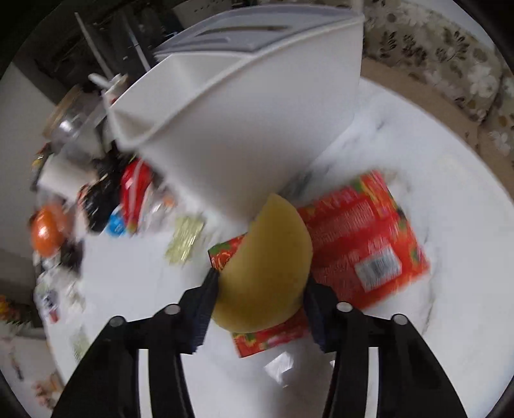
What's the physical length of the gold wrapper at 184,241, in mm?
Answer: 44 millimetres
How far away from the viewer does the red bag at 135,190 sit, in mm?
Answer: 154 millimetres
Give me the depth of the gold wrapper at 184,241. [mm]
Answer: 160 millimetres
